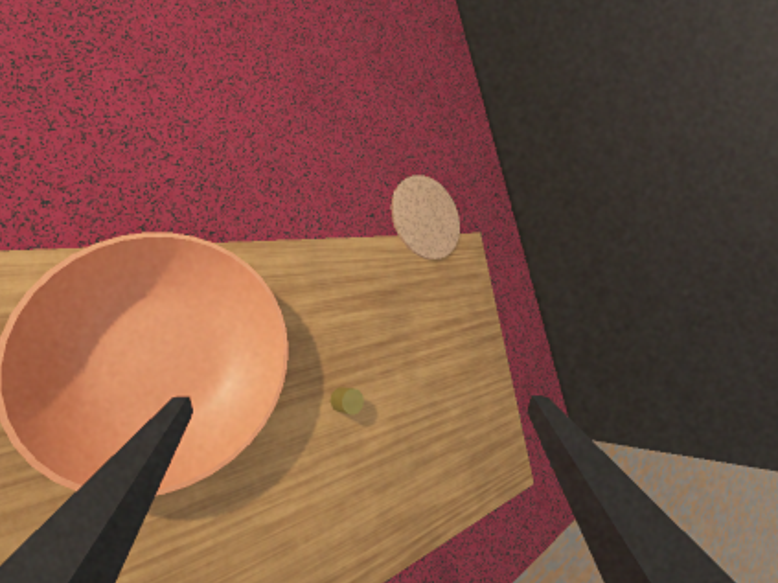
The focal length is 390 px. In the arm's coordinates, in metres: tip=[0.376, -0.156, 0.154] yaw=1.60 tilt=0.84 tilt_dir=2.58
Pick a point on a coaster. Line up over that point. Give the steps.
Coaster: at (425, 217)
Where the gripper would land if lowered vertically: (217, 378)
Offset right in the picture ≈ 0.208 m
Offset up in the picture ≈ 0.166 m
Picture right, in the arm's axes = (cos(yaw), sin(yaw)) = (cos(1.60), sin(1.60)) = (-0.029, 1.000)
Picture up, in the arm's axes = (-sin(yaw), cos(yaw)) = (-1.000, -0.029)
Move = offset right × picture right + offset up × picture up = 0.208 × (-0.029, 1.000) + 0.166 × (-1.000, -0.029) = (-0.172, 0.203) m
Goal = tip + move = (0.376, -0.156) + (-0.172, 0.203) = (0.204, 0.047) m
Length of the move = √((-0.172)² + 0.203²) = 0.266 m
Lined up before moving (within 0.02 m)? 0.266 ≥ 0.02, so no
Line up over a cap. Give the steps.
Cap: at (346, 400)
Where the gripper would land if lowered vertically: (217, 378)
Offset right in the picture ≈ 0.099 m
Offset up in the picture ≈ -0.019 m
Picture right, in the arm's axes = (cos(yaw), sin(yaw)) = (cos(1.60), sin(1.60)) = (-0.029, 1.000)
Picture up, in the arm's axes = (-sin(yaw), cos(yaw)) = (-1.000, -0.029)
Move = offset right × picture right + offset up × picture up = 0.099 × (-0.029, 1.000) + (-0.019) × (-1.000, -0.029) = (0.016, 0.100) m
Goal = tip + move = (0.376, -0.156) + (0.016, 0.100) = (0.392, -0.056) m
Length of the move = √(0.016² + 0.100²) = 0.101 m
Lined up before moving (within 0.02 m)? 0.101 ≥ 0.02, so no
